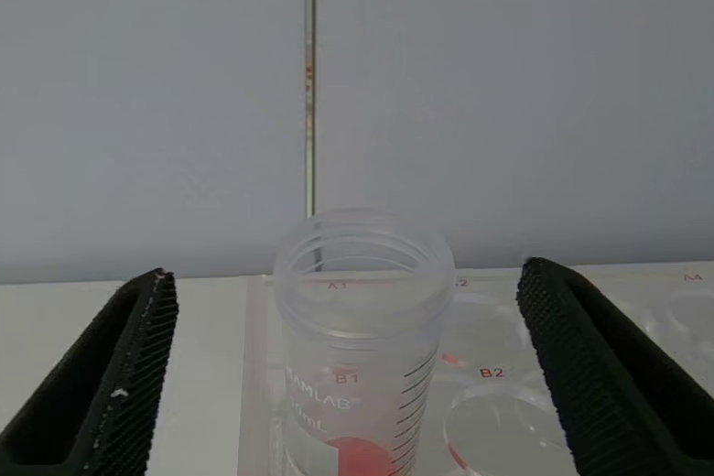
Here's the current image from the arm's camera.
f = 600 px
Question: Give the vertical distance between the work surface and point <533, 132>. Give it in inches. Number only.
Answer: 2.4

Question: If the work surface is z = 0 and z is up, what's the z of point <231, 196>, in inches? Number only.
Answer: 1.5

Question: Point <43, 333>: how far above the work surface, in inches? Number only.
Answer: 0.0

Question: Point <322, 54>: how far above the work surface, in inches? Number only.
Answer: 3.9

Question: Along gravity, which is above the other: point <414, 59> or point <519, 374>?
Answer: point <414, 59>

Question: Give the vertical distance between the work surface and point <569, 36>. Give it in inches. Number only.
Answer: 4.1

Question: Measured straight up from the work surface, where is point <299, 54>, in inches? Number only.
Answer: 3.9

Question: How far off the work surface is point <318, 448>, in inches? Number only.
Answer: 3.2

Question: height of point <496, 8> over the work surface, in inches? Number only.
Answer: 4.5

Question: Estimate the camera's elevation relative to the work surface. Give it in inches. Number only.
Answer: 7.1

